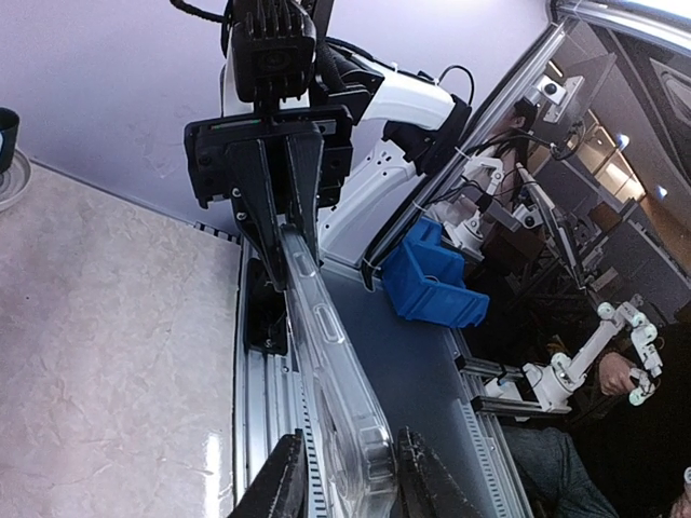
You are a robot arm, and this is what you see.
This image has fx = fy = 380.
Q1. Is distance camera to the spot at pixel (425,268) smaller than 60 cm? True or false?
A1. false

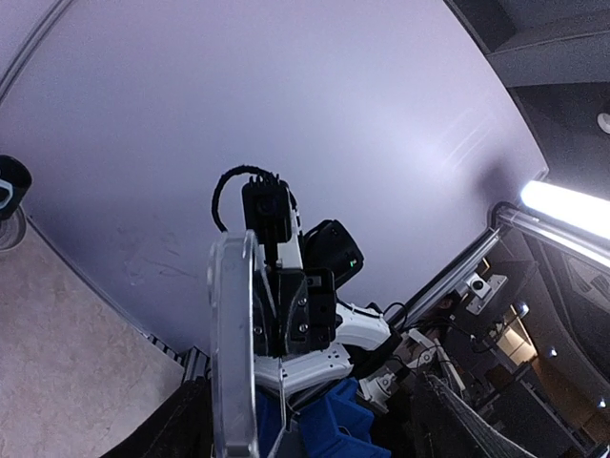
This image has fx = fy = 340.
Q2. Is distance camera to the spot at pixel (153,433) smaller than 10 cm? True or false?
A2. true

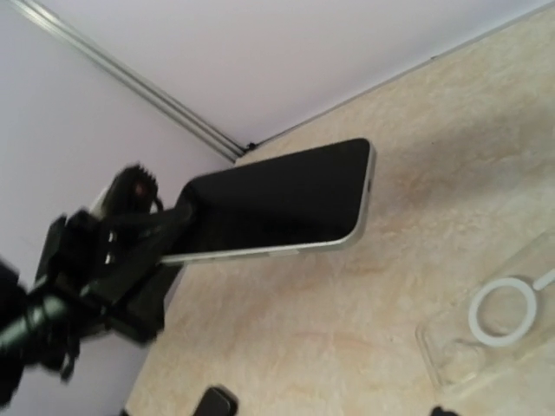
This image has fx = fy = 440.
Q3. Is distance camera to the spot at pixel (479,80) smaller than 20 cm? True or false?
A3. false

